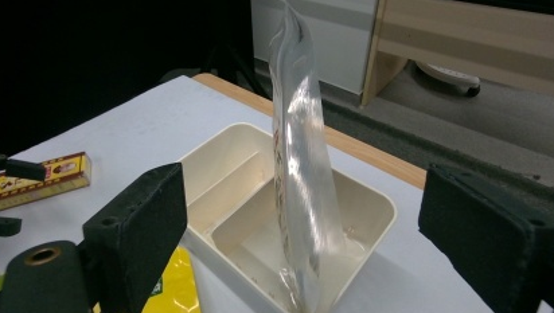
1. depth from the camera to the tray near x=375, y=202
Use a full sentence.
From the viewpoint of this photo, the tray near x=375, y=202 is 30.7 cm away.
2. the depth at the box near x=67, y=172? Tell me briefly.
The box near x=67, y=172 sits 43.3 cm from the camera.
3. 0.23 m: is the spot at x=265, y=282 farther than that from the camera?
Yes
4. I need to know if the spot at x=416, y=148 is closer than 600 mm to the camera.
No
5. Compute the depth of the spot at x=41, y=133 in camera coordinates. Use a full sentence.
The z-distance from the camera to the spot at x=41, y=133 is 135.7 cm.
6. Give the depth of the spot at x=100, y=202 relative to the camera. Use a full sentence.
In camera coordinates, the spot at x=100, y=202 has a depth of 42.0 cm.
